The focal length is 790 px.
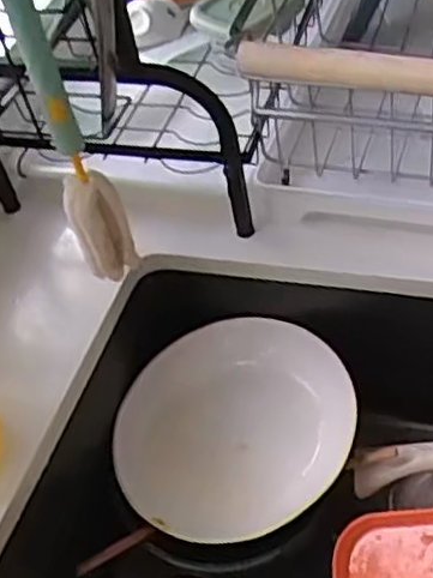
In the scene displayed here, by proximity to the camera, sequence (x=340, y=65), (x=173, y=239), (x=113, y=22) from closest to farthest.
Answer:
1. (x=340, y=65)
2. (x=113, y=22)
3. (x=173, y=239)

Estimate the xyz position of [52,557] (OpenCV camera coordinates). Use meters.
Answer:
(-0.124, 0.204, 0.614)

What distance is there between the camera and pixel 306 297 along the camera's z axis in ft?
2.145

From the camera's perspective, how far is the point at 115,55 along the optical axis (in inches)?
21.88

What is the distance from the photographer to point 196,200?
2.214 ft

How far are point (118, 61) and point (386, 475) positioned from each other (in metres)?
0.370

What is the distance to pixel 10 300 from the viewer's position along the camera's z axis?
0.791 m

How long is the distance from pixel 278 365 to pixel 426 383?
0.446ft

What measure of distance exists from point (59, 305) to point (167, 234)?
7.08 inches

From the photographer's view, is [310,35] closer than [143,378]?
No

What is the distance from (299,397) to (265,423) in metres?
0.035

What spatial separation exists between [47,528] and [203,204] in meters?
0.286

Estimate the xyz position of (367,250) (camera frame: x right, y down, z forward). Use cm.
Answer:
(12.0, -3.1, 62.1)

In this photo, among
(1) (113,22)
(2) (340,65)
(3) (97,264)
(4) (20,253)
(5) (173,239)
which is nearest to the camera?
(2) (340,65)

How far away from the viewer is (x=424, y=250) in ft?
2.011

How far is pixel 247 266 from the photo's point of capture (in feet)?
2.120

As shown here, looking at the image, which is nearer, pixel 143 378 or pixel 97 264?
pixel 97 264

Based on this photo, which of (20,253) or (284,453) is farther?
(20,253)

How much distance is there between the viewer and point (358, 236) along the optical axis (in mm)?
628

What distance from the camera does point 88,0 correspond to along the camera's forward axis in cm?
50.9

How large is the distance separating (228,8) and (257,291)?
256 mm

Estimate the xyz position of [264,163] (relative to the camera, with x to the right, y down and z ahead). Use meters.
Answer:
(0.039, -0.101, 0.642)

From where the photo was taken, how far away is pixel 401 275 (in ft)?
1.977
